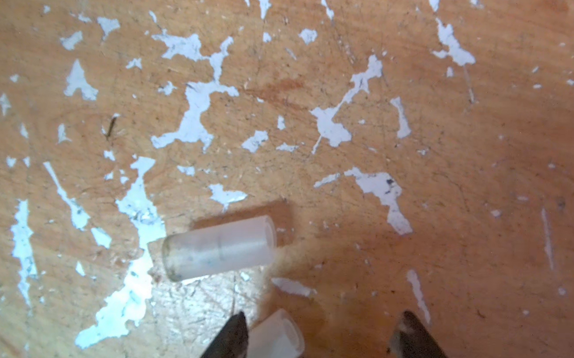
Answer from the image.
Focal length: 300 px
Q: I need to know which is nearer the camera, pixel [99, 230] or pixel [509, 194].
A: pixel [509, 194]
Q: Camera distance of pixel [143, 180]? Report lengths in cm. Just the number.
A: 12.3
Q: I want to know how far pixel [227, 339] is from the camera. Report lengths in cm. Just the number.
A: 8.5
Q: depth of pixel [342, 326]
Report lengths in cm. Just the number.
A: 11.1
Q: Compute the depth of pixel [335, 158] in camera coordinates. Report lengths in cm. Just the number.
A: 11.2
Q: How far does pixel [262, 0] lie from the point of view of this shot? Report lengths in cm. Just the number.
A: 11.6
